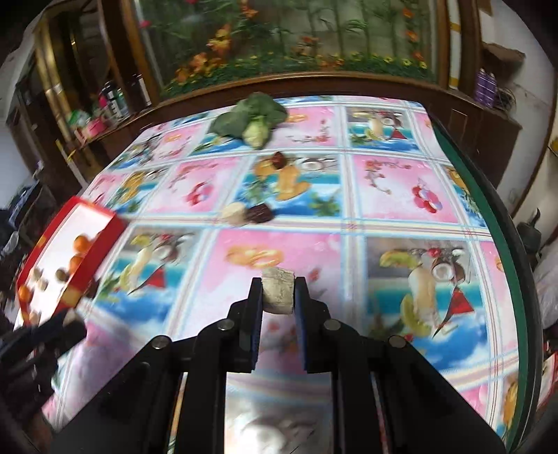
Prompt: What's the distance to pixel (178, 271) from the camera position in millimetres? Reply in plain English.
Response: The depth at pixel (178, 271) is 190 mm.

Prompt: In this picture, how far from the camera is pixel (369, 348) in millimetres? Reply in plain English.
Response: From where the picture was taken, pixel (369, 348) is about 63 mm away.

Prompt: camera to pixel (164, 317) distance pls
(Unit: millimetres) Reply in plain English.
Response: The estimated depth of pixel (164, 317) from the camera is 160 mm.

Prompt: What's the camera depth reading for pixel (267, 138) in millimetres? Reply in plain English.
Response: Along the camera's viewing axis, pixel (267, 138) is 337 mm out.

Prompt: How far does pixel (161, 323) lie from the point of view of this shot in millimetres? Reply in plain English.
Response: Judging by eye, pixel (161, 323) is 156 mm from the camera.

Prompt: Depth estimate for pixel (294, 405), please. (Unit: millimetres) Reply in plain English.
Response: The range from the camera to pixel (294, 405) is 106 mm.

